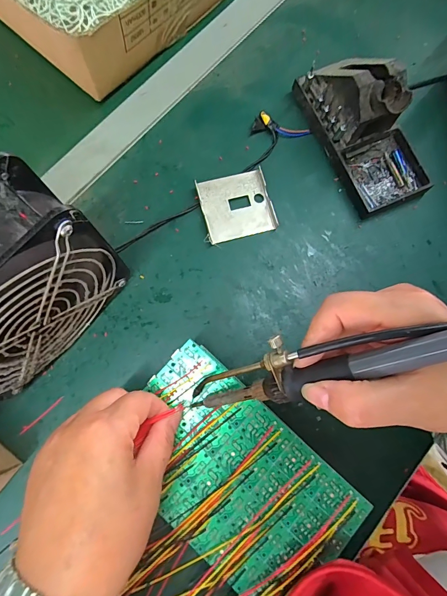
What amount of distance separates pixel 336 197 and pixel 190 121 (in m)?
0.17

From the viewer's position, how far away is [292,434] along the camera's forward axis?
0.25m

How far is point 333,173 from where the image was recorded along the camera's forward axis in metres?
0.36

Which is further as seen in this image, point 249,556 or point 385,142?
point 385,142

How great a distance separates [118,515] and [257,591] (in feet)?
0.44

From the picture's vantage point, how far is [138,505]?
177 millimetres

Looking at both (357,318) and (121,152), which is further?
(121,152)

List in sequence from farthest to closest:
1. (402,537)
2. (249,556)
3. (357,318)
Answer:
(402,537) → (249,556) → (357,318)

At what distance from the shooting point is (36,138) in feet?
1.22

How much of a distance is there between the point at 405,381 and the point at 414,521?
27.3 centimetres

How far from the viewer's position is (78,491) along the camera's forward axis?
0.17m

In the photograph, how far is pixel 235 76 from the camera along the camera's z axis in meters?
0.39

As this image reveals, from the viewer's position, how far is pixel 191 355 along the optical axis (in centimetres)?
26.3

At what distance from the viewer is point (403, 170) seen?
1.172 feet

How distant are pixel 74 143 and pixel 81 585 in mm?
373

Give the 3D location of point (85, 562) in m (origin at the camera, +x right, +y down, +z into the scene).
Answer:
(-0.062, 0.117, 0.155)

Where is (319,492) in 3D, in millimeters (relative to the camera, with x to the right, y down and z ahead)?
(68, 138, 248)

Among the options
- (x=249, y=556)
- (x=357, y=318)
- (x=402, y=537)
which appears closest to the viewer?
(x=357, y=318)

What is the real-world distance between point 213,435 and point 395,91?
0.33 metres

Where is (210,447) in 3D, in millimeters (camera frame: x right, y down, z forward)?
(-9, 108, 253)

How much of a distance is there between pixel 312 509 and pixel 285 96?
394 mm

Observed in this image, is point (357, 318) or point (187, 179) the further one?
point (187, 179)

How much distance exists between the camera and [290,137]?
0.37 metres
